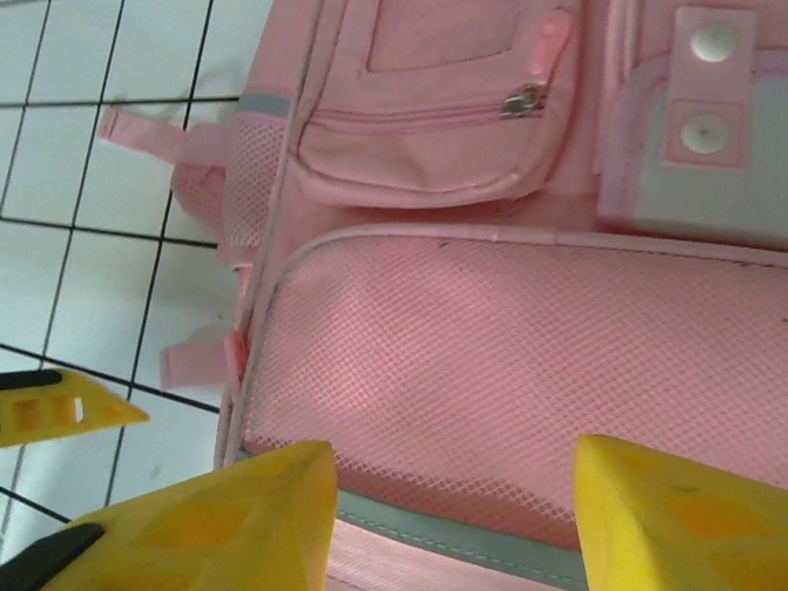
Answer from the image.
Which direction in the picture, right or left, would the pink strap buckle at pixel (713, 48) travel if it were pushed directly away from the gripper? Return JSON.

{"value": "right"}

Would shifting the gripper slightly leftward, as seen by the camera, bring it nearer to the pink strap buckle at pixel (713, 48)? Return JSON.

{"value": "no"}

